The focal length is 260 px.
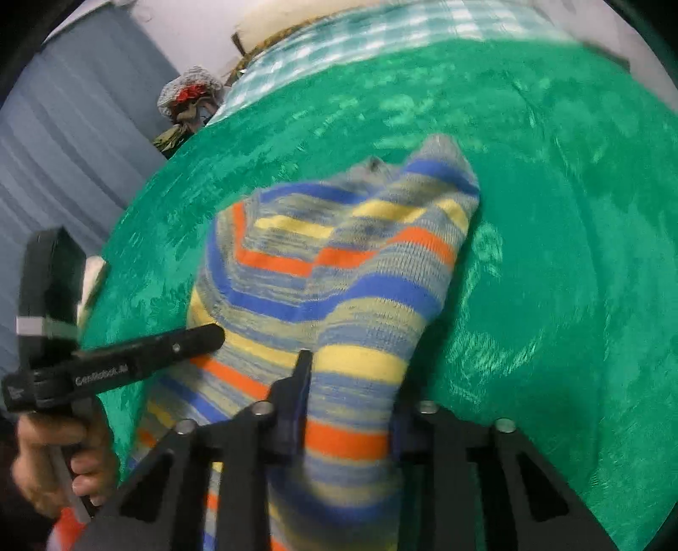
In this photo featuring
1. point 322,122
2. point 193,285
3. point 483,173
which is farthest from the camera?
point 322,122

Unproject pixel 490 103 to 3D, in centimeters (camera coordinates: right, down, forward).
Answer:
(15.0, -18.5, 18.0)

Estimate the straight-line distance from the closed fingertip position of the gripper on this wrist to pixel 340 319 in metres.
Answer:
0.043

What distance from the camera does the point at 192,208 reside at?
1.050ft

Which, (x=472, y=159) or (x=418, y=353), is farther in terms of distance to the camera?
(x=472, y=159)

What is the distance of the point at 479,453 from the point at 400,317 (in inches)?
2.15

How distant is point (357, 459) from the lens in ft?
0.228

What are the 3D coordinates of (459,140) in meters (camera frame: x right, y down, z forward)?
(0.092, -0.115, 0.165)

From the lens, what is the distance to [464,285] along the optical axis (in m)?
0.108

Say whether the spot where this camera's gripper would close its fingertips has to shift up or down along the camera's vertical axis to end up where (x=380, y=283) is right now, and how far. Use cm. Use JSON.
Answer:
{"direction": "up", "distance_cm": 3.8}

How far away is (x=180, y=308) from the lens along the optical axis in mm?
202

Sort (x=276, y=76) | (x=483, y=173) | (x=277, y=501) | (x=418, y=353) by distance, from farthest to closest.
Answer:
(x=276, y=76), (x=483, y=173), (x=418, y=353), (x=277, y=501)

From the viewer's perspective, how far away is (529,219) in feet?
0.357

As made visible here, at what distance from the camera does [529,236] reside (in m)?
0.105

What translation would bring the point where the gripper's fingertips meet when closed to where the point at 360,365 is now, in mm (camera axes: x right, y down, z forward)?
(5, -11, -48)

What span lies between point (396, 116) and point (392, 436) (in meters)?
0.270

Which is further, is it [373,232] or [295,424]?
[373,232]

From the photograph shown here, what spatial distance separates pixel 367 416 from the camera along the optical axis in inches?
2.95

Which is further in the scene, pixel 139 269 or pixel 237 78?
pixel 237 78

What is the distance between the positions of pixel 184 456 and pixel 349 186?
15.1cm

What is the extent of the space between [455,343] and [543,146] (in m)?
0.168

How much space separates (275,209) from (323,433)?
128mm

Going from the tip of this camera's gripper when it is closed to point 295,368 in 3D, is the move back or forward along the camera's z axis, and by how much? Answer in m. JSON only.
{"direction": "back", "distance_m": 0.033}

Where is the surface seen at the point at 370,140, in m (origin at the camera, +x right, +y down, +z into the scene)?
(0.027, -0.135, 0.211)

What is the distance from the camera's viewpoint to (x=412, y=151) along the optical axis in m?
0.176

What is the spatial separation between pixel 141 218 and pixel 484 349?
2.495 ft

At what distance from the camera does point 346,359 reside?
83 mm
